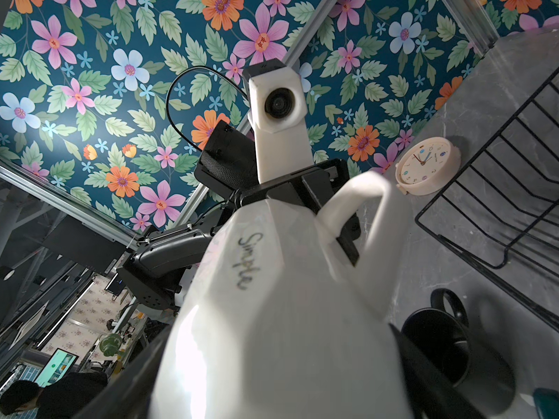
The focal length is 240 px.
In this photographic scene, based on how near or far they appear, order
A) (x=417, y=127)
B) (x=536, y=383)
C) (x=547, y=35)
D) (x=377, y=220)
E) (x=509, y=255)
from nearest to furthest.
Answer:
(x=377, y=220), (x=536, y=383), (x=509, y=255), (x=547, y=35), (x=417, y=127)

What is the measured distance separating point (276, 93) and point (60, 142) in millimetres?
749

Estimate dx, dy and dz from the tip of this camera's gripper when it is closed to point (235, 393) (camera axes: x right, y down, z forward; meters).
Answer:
(-0.008, -0.009, -0.042)

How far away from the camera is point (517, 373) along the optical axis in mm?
281

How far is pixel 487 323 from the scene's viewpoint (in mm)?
325

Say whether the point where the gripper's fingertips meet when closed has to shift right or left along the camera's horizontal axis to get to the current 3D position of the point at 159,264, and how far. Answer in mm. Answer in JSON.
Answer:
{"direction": "left", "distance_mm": 190}

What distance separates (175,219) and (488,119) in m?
0.822

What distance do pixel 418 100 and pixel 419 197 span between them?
1.072ft

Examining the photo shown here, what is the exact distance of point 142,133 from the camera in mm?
634

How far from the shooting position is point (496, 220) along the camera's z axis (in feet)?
1.242

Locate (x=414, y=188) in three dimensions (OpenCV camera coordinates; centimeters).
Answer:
(29.4, -4.5, 51.4)

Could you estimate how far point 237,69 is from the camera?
60.0 cm

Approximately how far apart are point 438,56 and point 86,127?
0.970 metres

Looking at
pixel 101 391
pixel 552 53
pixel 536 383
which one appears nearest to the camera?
pixel 101 391

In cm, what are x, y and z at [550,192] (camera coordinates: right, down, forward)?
(39.1, -2.4, 34.0)

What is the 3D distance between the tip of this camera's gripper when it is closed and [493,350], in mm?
332

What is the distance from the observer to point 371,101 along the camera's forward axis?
668 millimetres

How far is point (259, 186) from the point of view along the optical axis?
19.2 centimetres

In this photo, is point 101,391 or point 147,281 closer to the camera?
point 101,391

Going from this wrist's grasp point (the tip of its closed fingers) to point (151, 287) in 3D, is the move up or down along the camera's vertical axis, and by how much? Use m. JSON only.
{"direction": "down", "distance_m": 0.077}

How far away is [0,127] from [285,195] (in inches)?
33.66

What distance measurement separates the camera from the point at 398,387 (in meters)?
0.067

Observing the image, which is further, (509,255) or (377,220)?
(509,255)

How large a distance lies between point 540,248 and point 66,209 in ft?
3.311

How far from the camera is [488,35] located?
1.972 ft

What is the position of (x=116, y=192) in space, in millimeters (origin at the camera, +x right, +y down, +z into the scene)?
(-480, -48, 686)

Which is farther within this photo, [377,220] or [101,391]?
[377,220]
